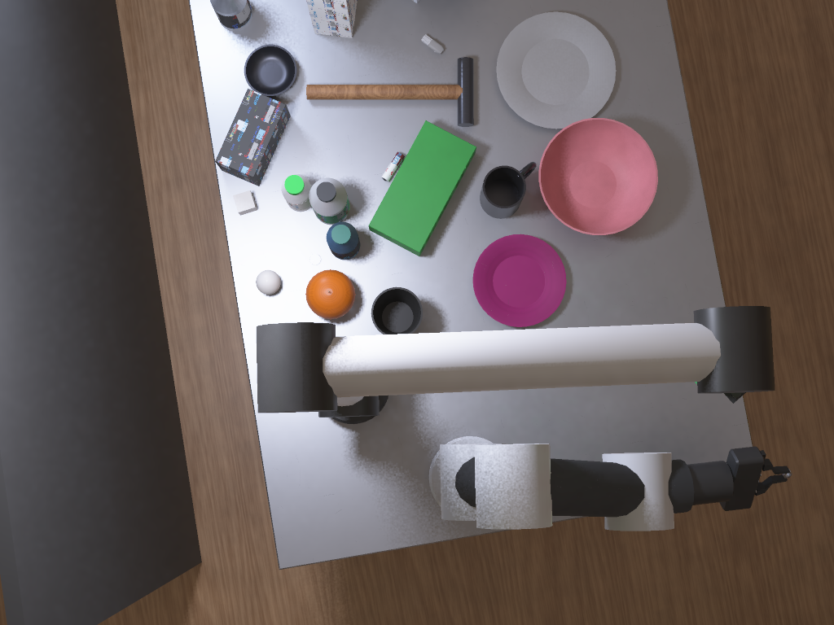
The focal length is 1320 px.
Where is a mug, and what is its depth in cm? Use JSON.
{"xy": [504, 190], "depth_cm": 216.3}
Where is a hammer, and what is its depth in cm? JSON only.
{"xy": [410, 92], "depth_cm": 215.7}
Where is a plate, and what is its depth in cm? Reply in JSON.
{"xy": [519, 280], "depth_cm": 215.0}
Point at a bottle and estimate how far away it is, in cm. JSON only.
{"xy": [329, 201], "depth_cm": 203.0}
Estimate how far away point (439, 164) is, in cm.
212.3
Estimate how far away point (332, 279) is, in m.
2.085
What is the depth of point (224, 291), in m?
2.798
